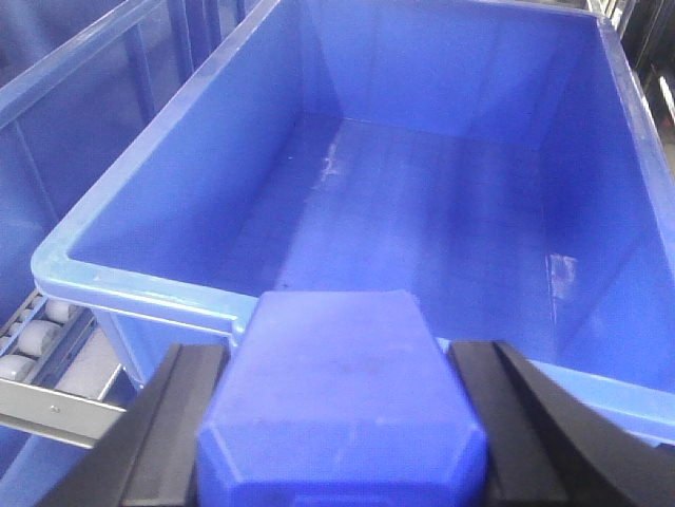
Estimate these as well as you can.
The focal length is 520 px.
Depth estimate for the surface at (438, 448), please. Roughly 7cm
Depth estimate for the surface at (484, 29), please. Roughly 58cm
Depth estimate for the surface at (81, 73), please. Roughly 45cm
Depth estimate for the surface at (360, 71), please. Roughly 64cm
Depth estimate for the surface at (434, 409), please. Roughly 7cm
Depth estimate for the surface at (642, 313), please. Roughly 32cm
